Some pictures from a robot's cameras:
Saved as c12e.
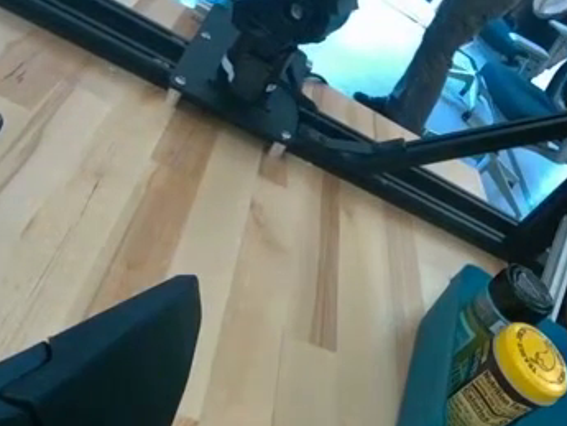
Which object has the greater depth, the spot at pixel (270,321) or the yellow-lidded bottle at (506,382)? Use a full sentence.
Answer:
Seen from the camera, of the spot at pixel (270,321) and the yellow-lidded bottle at (506,382) the further one is the spot at pixel (270,321).
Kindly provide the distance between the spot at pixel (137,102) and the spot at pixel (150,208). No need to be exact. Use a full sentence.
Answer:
As the crow flies, the spot at pixel (137,102) to the spot at pixel (150,208) is 12 centimeters.
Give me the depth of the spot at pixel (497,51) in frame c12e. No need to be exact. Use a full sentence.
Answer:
The spot at pixel (497,51) in frame c12e has a depth from the camera of 287 centimeters.
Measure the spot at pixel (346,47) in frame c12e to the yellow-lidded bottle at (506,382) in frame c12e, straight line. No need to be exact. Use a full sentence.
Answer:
Measured in 3D, the distance from the spot at pixel (346,47) in frame c12e to the yellow-lidded bottle at (506,382) in frame c12e is 285 centimeters.
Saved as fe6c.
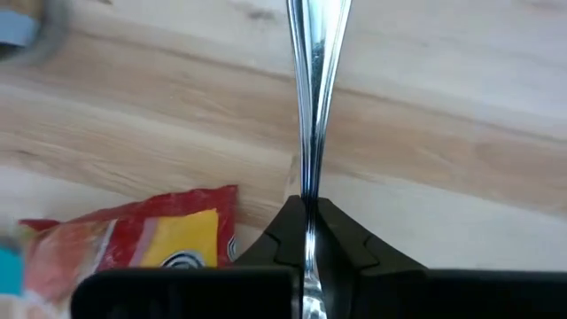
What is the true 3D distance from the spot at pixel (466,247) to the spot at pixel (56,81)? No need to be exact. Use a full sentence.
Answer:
The distance of the spot at pixel (466,247) from the spot at pixel (56,81) is about 22 centimeters.
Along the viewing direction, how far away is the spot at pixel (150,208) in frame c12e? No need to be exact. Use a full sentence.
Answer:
The camera's distance to the spot at pixel (150,208) in frame c12e comes out to 40 centimeters.
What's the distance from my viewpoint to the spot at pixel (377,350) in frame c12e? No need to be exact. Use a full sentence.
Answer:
Seen from the camera, the spot at pixel (377,350) in frame c12e lies at a depth of 41 centimeters.
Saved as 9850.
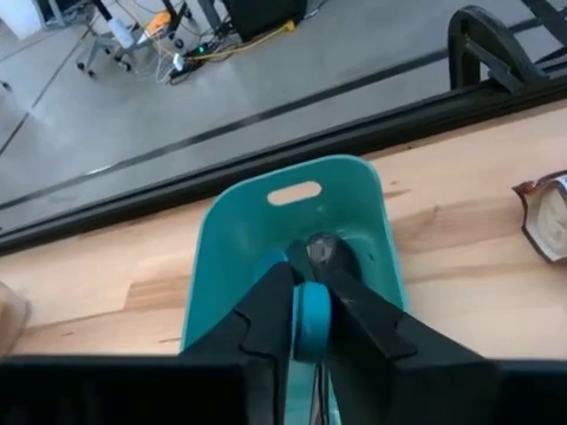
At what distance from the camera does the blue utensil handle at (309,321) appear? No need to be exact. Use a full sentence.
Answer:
In camera coordinates, the blue utensil handle at (309,321) has a depth of 8 centimeters.
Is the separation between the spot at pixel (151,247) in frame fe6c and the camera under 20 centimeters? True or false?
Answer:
true
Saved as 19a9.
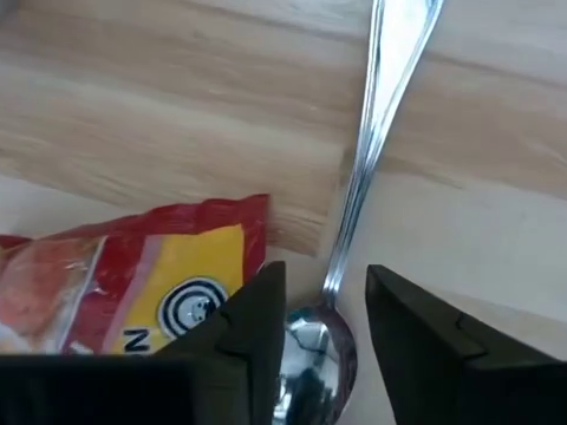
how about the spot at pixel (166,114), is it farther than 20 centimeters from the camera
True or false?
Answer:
false
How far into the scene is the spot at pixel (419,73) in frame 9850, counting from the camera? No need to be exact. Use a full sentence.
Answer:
Along the camera's viewing axis, the spot at pixel (419,73) in frame 9850 is 171 centimeters out.
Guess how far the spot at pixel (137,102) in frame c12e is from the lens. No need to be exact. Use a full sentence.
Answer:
The spot at pixel (137,102) in frame c12e sits 47 centimeters from the camera.
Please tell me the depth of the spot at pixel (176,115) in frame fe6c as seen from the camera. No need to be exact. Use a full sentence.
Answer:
The camera sees the spot at pixel (176,115) in frame fe6c at a depth of 14 centimeters.
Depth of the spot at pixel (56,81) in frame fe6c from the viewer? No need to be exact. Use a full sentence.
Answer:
In camera coordinates, the spot at pixel (56,81) in frame fe6c has a depth of 14 centimeters.
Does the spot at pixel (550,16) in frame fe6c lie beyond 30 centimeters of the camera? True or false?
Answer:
false
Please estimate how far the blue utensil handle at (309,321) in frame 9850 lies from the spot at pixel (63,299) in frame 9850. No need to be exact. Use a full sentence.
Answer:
A string stretched from the blue utensil handle at (309,321) in frame 9850 to the spot at pixel (63,299) in frame 9850 would measure 32 centimeters.
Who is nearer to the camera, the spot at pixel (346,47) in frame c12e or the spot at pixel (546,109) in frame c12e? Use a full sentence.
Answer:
Out of the spot at pixel (346,47) in frame c12e and the spot at pixel (546,109) in frame c12e, closest to the camera is the spot at pixel (546,109) in frame c12e.
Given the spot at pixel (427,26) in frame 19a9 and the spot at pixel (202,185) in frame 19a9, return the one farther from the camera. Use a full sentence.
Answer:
Of the spot at pixel (427,26) in frame 19a9 and the spot at pixel (202,185) in frame 19a9, the more distant from the viewpoint is the spot at pixel (202,185) in frame 19a9.
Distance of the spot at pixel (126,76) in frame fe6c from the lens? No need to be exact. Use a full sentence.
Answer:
Relative to the camera, the spot at pixel (126,76) in frame fe6c sits at a depth of 14 centimeters.
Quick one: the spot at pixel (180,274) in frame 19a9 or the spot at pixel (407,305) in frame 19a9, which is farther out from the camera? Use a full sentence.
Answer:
Of the spot at pixel (407,305) in frame 19a9 and the spot at pixel (180,274) in frame 19a9, the more distant from the viewpoint is the spot at pixel (180,274) in frame 19a9.
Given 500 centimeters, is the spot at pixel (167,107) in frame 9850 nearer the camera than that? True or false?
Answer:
true
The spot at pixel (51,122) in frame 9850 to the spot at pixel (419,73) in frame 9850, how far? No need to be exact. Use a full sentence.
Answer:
A straight line from the spot at pixel (51,122) in frame 9850 to the spot at pixel (419,73) in frame 9850 would be 286 centimeters long.
